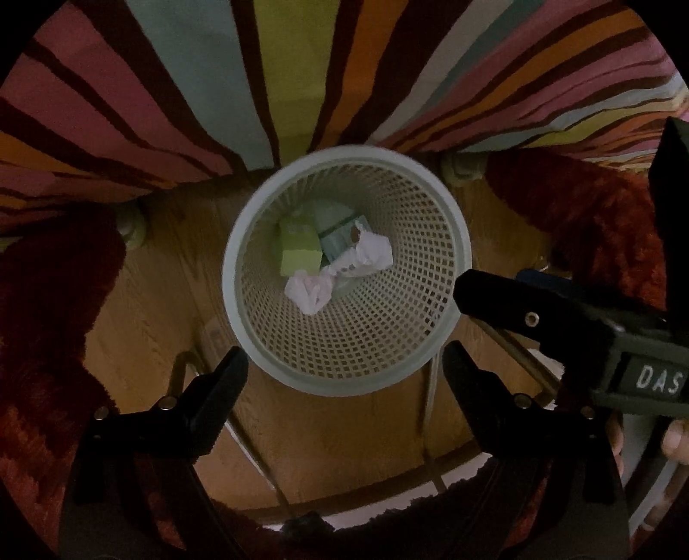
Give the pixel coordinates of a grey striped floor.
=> Can't see any grey striped floor.
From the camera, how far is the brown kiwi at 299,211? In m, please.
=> Not in frame.
Work out how far the wooden floor at 344,422 is from the camera's viewpoint. In m, please.
=> 0.571
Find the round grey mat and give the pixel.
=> Not in this picture.
Point to a striped bedspread, then give the depth in m.
=> 301,64, 0.085 meters
Farther one, the point at 373,478 or the point at 173,104?
=> point at 373,478
